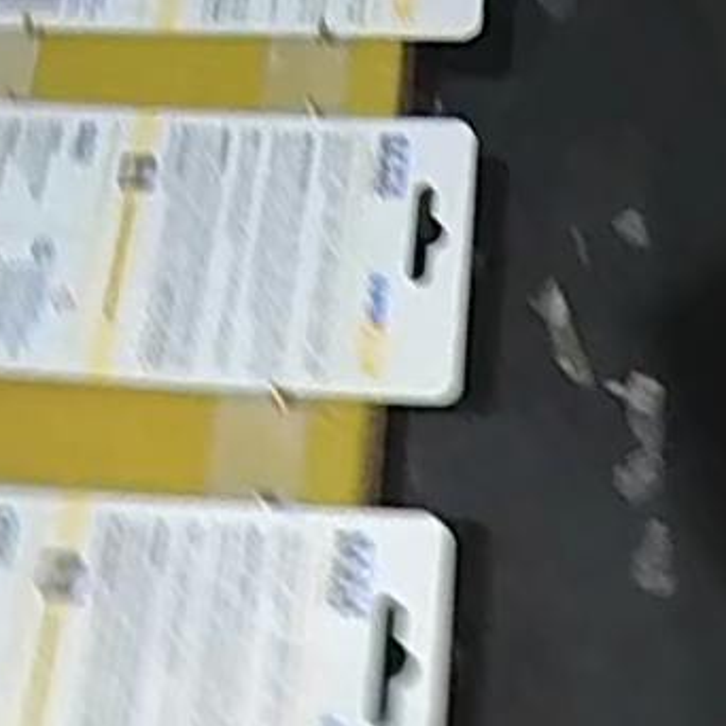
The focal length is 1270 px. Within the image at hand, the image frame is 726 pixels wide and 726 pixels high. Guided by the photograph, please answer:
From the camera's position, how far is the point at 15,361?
14.30 inches

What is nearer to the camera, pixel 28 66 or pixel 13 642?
pixel 13 642

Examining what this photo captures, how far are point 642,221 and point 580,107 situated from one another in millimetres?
52

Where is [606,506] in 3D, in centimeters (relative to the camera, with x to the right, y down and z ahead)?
(7.1, 4.2, 37.4)

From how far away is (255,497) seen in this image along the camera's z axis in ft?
1.14

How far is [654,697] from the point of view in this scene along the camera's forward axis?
353 mm

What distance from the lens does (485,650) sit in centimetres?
36.2

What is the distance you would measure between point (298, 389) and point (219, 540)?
0.05 metres

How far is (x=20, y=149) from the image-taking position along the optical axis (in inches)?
15.31

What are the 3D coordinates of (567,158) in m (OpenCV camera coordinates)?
(0.069, -0.069, 0.419)

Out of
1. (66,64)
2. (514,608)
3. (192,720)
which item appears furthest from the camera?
(66,64)

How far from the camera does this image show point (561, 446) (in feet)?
1.25

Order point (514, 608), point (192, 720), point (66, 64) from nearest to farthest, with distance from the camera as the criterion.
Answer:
point (192, 720) → point (514, 608) → point (66, 64)

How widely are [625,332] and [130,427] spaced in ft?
0.50

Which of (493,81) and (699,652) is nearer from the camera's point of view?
(699,652)

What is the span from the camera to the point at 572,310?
393 mm

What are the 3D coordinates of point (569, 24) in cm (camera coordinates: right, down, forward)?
(7.4, -12.0, 44.1)

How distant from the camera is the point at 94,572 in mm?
341

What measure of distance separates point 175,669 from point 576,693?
0.361ft

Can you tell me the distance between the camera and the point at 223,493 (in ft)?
1.14

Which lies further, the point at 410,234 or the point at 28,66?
the point at 28,66

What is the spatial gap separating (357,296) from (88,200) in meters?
0.09

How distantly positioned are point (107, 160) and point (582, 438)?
0.17 metres
